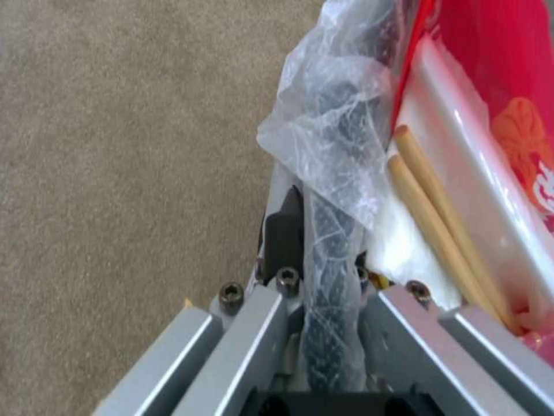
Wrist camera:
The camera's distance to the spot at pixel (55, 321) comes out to 32.6 centimeters.
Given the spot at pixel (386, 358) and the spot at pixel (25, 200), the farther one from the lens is the spot at pixel (25, 200).
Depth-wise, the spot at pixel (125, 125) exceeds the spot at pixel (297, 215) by 28.7 centimeters.
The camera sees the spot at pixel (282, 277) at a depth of 10.9 centimeters.
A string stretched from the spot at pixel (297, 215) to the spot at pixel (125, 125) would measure 38.1 centimeters.
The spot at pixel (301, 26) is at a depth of 57.0 centimeters.
